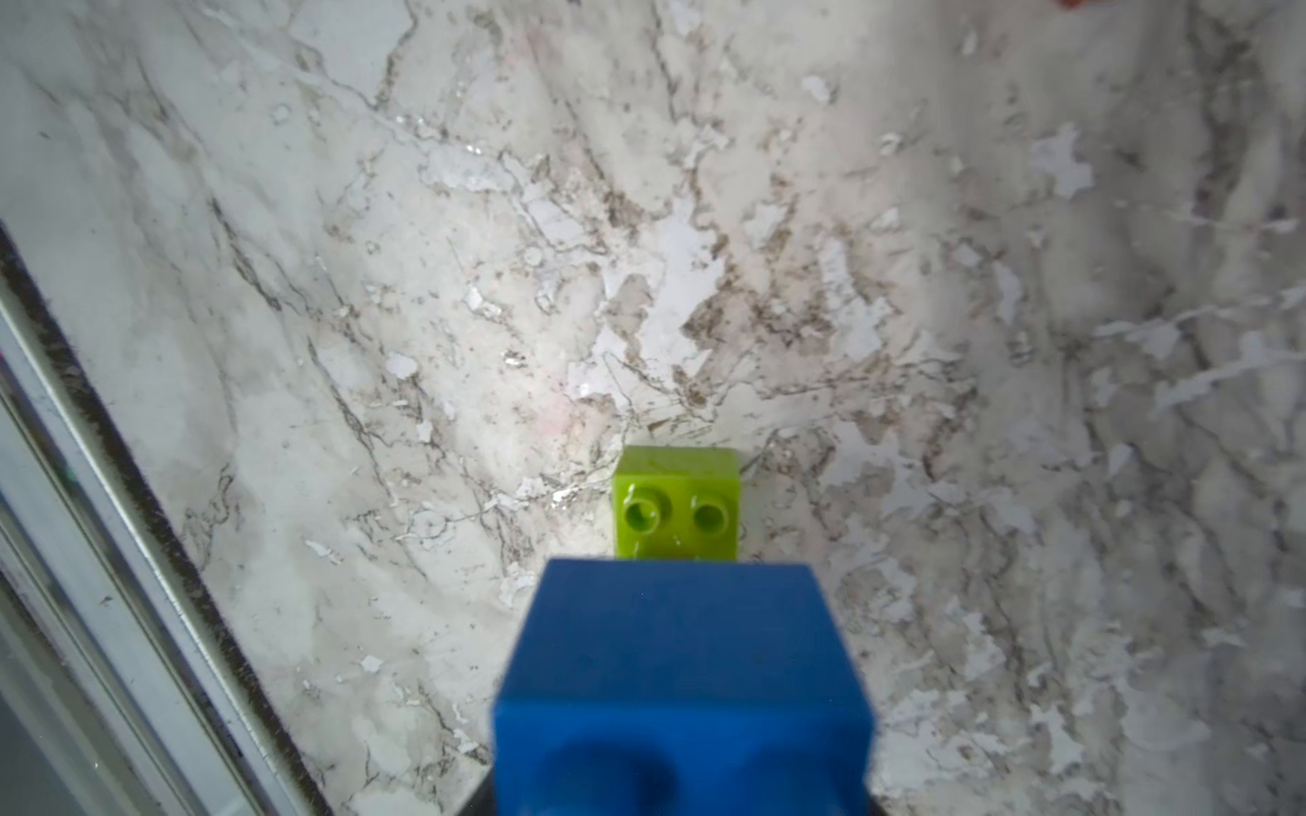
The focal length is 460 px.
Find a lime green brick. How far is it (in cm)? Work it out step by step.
Location: (677, 506)
Endpoints: (611, 501), (740, 504)
Size in pixels = √((740 − 611)² + (504 − 501)²) = 129 px
Real size ≈ 3.1 cm
Depth = focal length × real size / size in pixels = 460 × 3.1 / 129 = 11.1 cm
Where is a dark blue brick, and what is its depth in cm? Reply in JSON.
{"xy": [682, 678], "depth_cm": 6.0}
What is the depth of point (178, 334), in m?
0.134
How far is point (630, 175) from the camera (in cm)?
11.2
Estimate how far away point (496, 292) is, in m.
0.123
